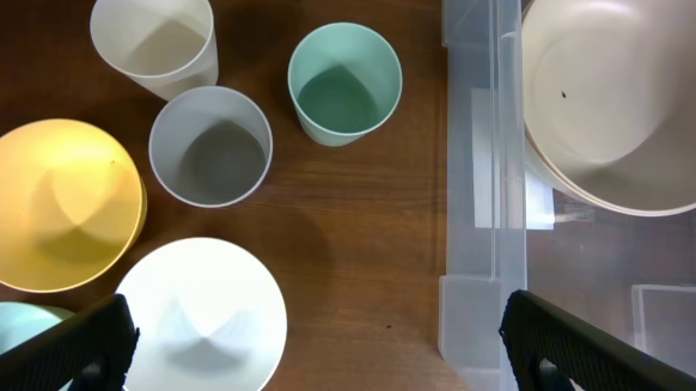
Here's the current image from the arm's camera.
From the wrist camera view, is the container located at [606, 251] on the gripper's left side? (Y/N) N
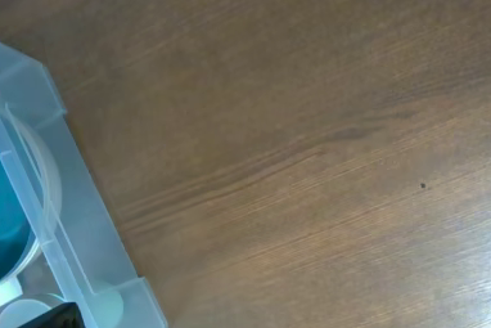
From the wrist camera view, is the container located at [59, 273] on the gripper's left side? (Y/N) Y
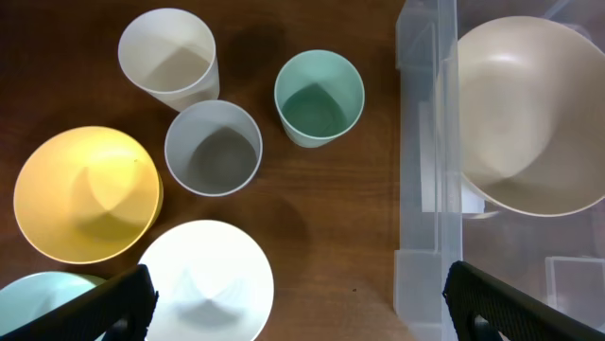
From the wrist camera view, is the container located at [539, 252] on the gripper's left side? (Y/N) N
